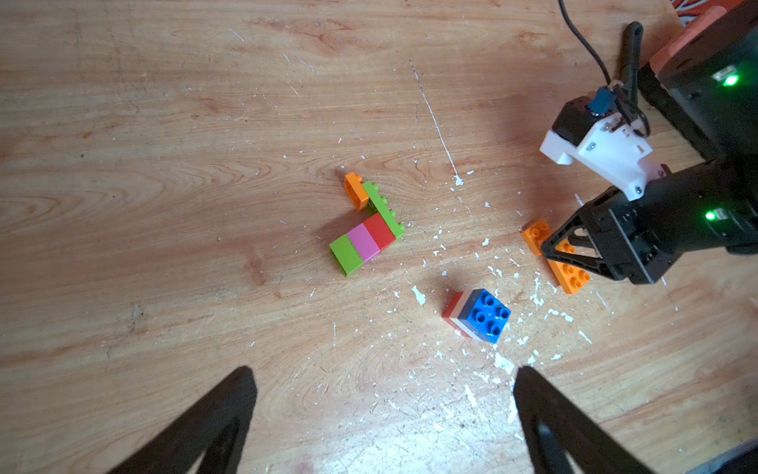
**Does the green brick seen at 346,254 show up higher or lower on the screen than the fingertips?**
higher

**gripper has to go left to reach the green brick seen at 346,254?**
yes

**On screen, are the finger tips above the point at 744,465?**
yes

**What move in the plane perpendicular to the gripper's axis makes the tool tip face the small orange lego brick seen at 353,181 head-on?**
left by 2.9 cm, then up by 0.7 cm

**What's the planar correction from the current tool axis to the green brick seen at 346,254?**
left by 3.5 cm, then down by 4.4 cm

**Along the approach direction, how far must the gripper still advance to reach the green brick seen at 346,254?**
15.0 cm

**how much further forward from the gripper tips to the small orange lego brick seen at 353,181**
19.9 cm

